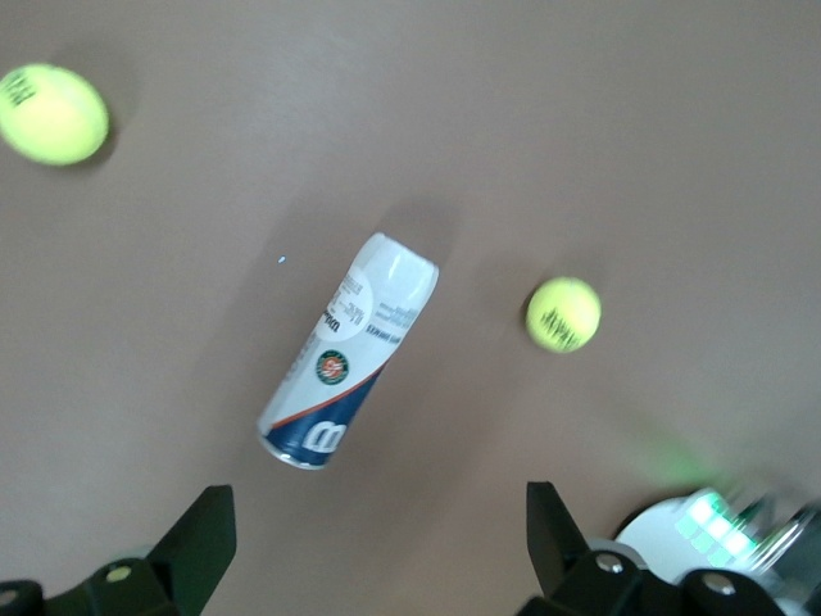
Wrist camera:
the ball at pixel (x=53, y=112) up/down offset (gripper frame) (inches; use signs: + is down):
-7.0
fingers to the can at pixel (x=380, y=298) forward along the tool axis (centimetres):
25.6
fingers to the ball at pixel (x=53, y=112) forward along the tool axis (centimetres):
20.9
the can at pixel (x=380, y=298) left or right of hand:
left
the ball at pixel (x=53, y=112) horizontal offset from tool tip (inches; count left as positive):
9.6
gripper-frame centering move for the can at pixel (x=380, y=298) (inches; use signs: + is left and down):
(0.6, -1.6)
